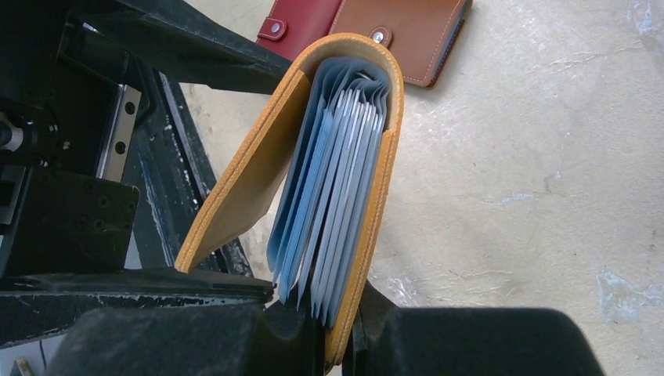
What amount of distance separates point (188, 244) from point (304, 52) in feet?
0.180

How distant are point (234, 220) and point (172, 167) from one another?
36.4 centimetres

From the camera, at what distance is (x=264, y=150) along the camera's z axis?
85 mm

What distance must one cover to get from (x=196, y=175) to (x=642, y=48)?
40.5cm

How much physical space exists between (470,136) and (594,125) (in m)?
0.076

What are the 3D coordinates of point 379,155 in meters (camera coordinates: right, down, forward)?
(0.010, -0.009, 0.082)

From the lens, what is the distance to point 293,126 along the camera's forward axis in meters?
0.091

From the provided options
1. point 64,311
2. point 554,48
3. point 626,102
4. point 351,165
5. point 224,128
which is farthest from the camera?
point 224,128

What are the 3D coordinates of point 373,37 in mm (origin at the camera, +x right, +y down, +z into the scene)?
(29, -123, 270)

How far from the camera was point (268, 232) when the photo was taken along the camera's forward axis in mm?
332

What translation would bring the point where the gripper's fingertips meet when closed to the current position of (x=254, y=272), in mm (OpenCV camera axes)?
(-80, 43, 188)

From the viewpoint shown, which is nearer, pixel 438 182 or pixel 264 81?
pixel 264 81

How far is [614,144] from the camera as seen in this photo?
0.210m

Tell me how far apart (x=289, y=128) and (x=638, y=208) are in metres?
0.224

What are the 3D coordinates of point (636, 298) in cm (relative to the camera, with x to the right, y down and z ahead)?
(17.5, 6.2, 19.7)

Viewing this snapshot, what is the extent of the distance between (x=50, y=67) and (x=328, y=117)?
0.365ft

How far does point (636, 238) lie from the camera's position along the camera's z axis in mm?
200

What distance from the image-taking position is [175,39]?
0.123 metres

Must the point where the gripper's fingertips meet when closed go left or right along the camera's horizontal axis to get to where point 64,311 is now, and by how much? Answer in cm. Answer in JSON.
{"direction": "left", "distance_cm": 8.3}

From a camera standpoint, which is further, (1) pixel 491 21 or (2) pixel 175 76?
(1) pixel 491 21

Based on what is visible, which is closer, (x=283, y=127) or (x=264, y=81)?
(x=283, y=127)

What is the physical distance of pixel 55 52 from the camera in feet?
0.401

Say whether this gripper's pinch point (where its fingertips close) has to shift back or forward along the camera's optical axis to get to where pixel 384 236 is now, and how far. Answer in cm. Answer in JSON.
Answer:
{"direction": "forward", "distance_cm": 12.9}

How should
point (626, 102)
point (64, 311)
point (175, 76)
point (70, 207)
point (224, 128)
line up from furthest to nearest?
point (224, 128) > point (626, 102) > point (175, 76) > point (70, 207) > point (64, 311)

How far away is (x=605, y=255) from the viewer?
8.10 inches

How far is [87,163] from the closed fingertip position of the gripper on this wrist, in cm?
11.9

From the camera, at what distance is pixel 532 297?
0.221 metres
